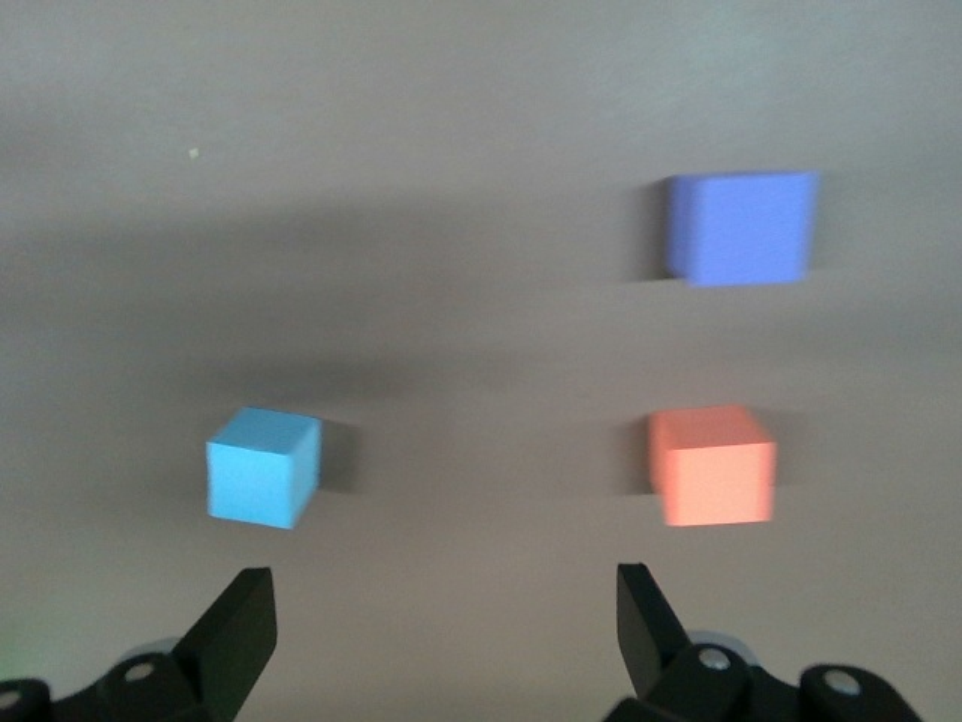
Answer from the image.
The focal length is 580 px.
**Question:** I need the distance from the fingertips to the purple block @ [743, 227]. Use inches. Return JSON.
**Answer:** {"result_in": 10.3}

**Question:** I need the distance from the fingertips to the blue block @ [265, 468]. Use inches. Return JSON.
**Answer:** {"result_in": 10.8}

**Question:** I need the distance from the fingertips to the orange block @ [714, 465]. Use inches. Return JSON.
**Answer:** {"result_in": 10.6}

